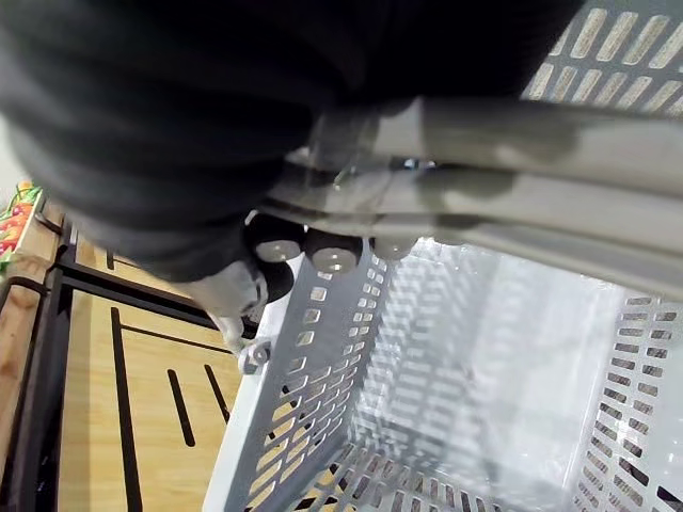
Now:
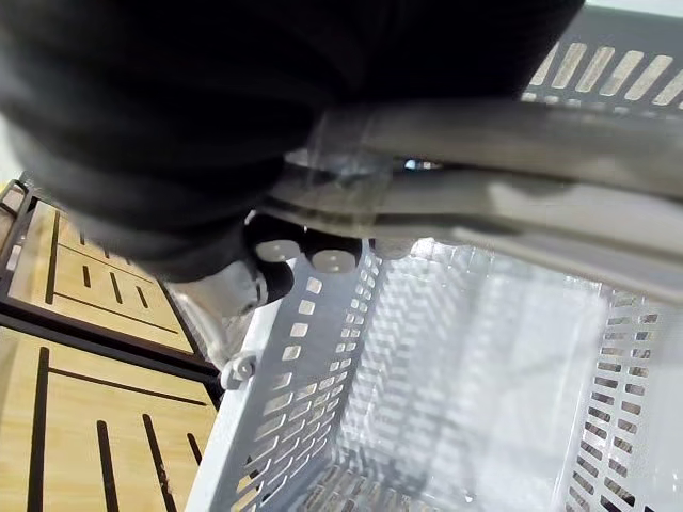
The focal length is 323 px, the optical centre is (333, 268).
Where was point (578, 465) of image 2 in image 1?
[592, 445]
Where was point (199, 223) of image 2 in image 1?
on the gripper
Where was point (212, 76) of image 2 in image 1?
on the gripper
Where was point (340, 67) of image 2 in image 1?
on the gripper
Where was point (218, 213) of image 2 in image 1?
on the gripper
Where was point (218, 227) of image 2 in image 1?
on the gripper
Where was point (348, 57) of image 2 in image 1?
on the gripper
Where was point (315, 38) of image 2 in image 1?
on the gripper
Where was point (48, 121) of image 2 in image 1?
on the gripper
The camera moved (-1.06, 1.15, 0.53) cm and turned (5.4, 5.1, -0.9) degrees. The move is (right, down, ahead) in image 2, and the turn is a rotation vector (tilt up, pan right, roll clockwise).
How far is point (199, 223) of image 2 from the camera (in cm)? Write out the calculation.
Same point in image 1: it moves with the camera, so can't triangulate
Depth ~ 6.3 cm
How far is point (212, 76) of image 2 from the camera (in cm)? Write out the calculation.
Same point in image 1: it moves with the camera, so can't triangulate
Depth ~ 4.5 cm
